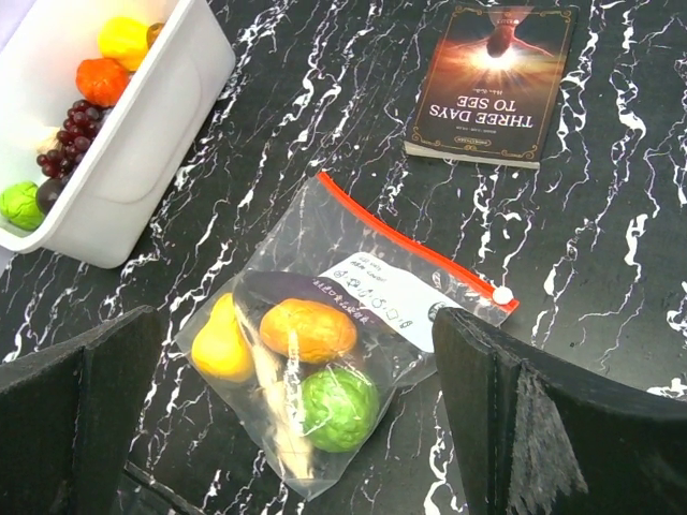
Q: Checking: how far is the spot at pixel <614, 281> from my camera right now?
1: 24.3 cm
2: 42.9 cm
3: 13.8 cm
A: 2
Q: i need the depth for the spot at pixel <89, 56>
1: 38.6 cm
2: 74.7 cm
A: 2
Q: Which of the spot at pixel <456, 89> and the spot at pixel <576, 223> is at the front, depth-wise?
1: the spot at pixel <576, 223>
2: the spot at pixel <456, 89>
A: 1
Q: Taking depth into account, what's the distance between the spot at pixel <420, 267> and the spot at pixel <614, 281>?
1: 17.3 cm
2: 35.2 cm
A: 1
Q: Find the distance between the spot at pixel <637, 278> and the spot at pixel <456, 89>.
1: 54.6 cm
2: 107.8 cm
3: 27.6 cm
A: 3
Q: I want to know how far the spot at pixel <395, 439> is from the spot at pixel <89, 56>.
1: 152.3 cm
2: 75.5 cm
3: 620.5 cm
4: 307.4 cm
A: 2
